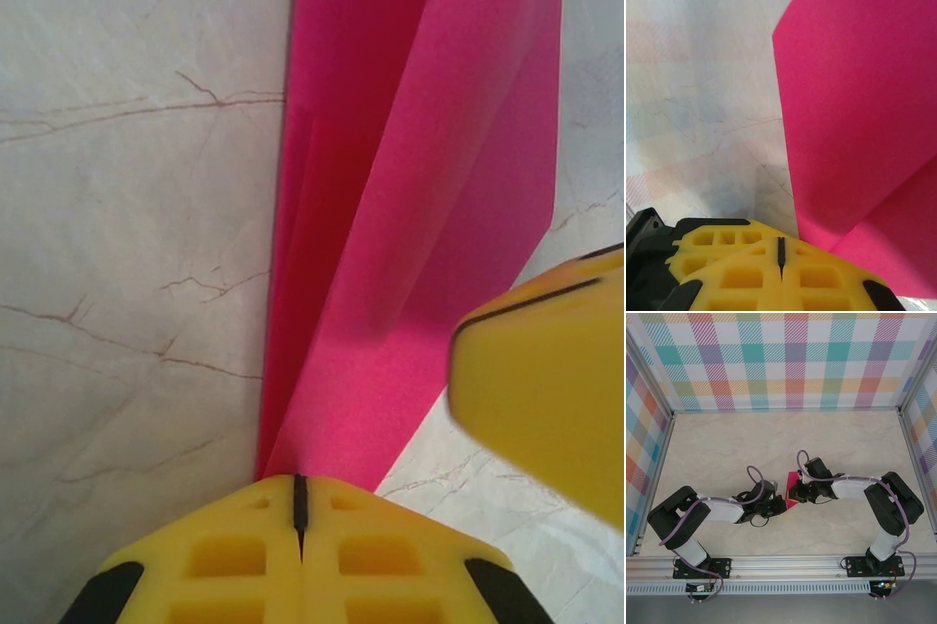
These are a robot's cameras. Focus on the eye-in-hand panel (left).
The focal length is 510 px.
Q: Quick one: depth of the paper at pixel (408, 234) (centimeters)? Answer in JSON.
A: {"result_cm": 10.6}
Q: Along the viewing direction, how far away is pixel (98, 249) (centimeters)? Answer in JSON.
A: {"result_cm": 6.8}
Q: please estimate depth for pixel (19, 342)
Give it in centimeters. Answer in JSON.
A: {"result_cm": 6.3}
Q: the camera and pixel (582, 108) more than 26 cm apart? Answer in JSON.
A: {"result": false}
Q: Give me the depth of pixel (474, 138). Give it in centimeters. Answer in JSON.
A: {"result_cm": 11.9}
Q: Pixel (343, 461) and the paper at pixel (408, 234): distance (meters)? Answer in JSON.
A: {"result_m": 0.048}
